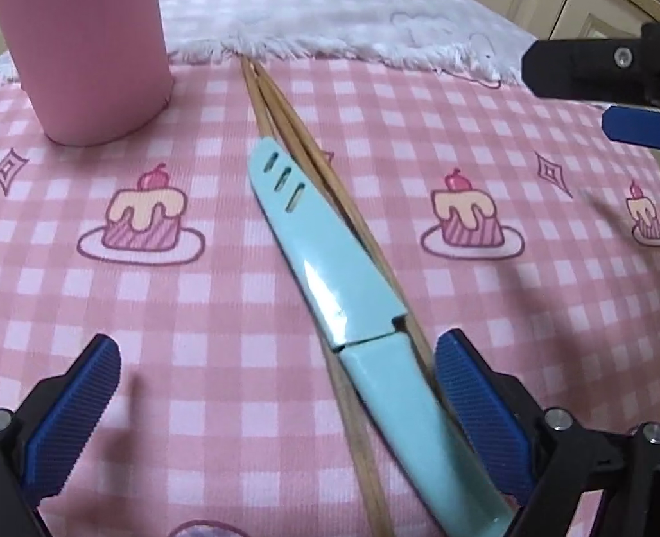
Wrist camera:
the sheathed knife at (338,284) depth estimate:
0.139 meters
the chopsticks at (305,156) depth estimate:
0.176 meters
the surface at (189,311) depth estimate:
0.137 meters
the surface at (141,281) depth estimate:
0.138 meters
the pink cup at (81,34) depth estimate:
0.115 meters
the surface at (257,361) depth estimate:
0.133 meters
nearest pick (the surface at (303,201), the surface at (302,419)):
the surface at (302,419)
